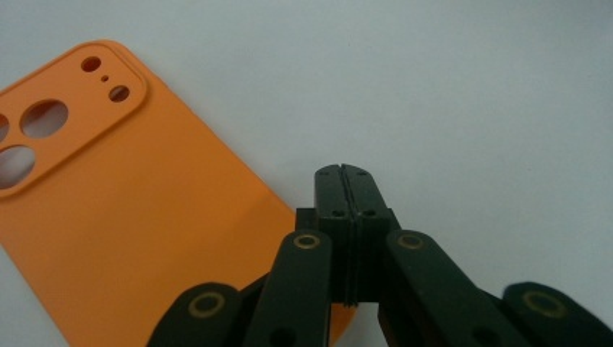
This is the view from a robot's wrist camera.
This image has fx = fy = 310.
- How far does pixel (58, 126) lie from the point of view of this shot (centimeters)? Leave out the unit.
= 12.4
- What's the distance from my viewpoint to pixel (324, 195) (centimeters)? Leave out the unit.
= 8.4
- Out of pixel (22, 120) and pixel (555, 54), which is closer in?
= pixel (22, 120)
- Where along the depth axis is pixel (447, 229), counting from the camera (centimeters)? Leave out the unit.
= 11.9
